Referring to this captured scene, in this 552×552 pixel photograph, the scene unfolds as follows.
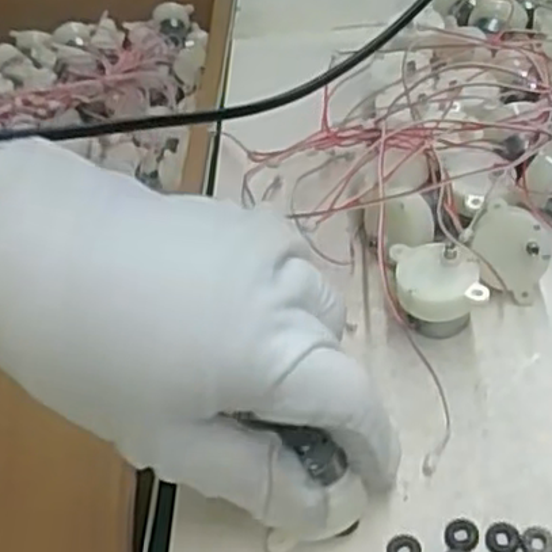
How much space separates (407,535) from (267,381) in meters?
0.076

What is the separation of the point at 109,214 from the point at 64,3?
1.900 ft

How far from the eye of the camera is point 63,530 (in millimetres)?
406

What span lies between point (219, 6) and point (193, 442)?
0.578 meters

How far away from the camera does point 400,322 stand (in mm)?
339

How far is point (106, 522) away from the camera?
0.406 meters

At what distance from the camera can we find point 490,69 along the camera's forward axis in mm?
416

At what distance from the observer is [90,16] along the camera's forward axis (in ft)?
2.539

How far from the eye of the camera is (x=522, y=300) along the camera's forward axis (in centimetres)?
33.9

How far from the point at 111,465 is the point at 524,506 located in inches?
8.21

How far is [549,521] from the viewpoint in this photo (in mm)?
273

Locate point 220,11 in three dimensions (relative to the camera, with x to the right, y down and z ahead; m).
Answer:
(-0.050, -0.237, 0.754)

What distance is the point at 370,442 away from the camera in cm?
26.3

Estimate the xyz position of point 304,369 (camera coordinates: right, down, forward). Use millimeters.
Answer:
(9, 26, 248)

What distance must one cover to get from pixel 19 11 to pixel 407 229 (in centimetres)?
55.4

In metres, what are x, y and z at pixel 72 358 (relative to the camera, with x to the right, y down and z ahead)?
(-0.056, 0.022, 0.251)

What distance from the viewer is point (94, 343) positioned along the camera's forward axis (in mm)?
250
